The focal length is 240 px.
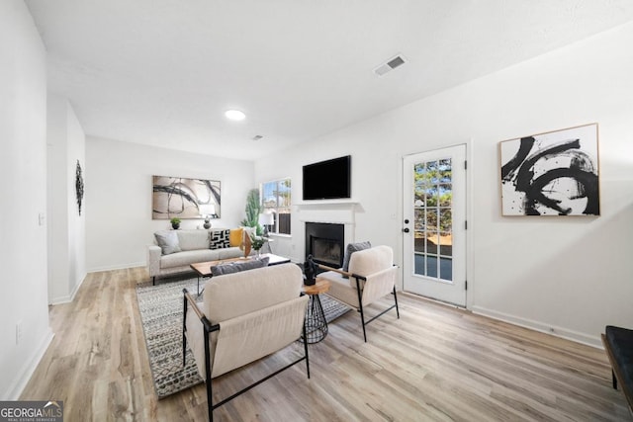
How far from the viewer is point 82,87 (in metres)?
2.88

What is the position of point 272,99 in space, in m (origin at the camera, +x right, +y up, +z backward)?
(-0.60, 1.52, -3.20)

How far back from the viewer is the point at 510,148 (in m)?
2.51

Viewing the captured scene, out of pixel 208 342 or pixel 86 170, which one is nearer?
pixel 208 342

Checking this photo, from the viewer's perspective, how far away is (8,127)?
1.48 m

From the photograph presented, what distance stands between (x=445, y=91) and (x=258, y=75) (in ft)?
7.60

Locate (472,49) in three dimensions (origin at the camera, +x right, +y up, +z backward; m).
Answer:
(1.49, 1.54, -2.26)

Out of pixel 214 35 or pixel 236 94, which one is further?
pixel 236 94

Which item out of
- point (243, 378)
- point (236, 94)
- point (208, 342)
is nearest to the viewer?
point (208, 342)

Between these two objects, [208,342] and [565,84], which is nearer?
[208,342]

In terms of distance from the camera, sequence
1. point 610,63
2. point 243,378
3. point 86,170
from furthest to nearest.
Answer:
point 86,170, point 610,63, point 243,378

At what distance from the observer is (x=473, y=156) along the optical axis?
9.13 ft

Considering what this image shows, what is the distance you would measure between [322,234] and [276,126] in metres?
2.23

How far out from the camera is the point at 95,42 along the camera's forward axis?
212 centimetres

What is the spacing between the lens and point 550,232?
2.31 meters

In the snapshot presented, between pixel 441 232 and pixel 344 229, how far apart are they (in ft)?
5.45

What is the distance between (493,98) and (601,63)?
78 centimetres

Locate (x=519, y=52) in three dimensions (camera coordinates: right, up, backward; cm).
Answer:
(199, 155, -230)

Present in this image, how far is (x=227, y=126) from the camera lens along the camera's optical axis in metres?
4.20

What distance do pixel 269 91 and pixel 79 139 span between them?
3.53m

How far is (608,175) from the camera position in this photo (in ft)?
6.71

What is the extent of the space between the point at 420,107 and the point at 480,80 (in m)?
0.70

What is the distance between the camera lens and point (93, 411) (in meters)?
1.40
